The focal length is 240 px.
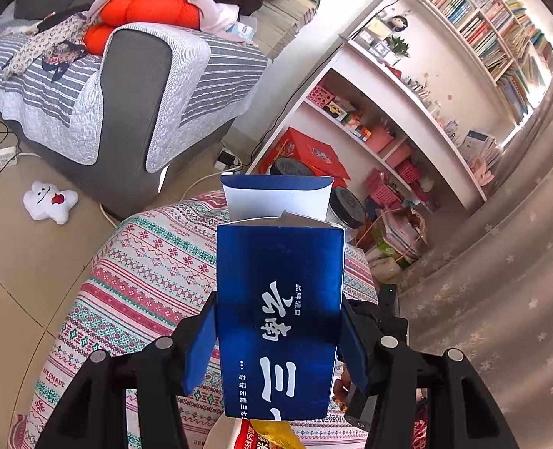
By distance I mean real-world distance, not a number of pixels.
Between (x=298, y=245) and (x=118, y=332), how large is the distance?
266mm

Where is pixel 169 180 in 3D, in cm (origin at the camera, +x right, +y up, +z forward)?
(-35.9, 15.0, 72.7)

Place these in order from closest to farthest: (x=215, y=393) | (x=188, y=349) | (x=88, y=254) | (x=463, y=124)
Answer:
(x=188, y=349) → (x=215, y=393) → (x=88, y=254) → (x=463, y=124)

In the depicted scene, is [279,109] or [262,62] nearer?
[262,62]

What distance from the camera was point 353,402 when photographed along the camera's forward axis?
17.1cm

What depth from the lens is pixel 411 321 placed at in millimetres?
831

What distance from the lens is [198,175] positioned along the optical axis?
89.3cm

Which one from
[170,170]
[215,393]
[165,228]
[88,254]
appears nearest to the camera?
[215,393]

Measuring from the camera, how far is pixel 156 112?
0.351m

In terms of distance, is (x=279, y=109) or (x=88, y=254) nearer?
(x=88, y=254)

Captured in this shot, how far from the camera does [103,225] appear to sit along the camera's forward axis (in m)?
0.523

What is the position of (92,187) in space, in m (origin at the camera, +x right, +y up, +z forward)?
(-0.501, 0.110, 0.495)

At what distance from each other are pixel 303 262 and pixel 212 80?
20.98 inches

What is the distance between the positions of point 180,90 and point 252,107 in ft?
2.565

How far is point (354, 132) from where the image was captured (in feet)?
3.209

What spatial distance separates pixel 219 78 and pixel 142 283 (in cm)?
48.5

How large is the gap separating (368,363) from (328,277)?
42mm

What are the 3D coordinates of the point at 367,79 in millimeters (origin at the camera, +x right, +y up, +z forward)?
(296, 479, 627)

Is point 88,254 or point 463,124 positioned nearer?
point 88,254

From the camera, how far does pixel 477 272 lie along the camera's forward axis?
645mm

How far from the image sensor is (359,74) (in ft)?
2.046

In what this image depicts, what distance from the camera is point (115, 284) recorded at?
254mm

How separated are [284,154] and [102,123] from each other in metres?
0.722
